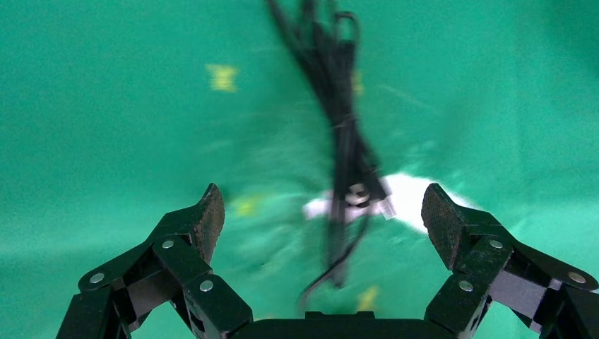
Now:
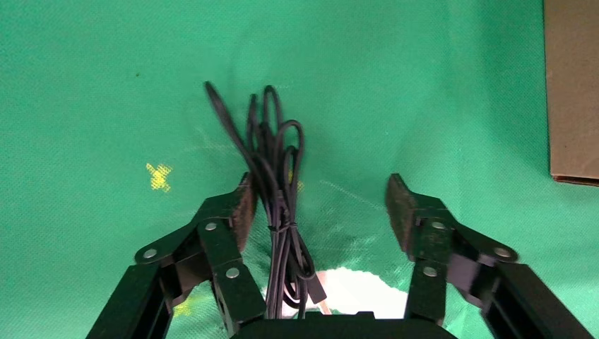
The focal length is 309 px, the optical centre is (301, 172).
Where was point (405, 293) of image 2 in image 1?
hidden
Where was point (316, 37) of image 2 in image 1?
out of view
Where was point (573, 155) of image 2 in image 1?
out of view
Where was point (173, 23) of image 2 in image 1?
out of view
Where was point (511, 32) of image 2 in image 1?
out of view
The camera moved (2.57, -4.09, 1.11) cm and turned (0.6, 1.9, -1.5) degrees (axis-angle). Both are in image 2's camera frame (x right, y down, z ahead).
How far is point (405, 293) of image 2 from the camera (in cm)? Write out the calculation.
In image 1: hidden, so can't triangulate
Depth by eye ≈ 17.7 cm
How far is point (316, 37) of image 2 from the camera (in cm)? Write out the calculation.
In image 1: out of view, so can't triangulate
Depth by eye ≈ 16.2 cm
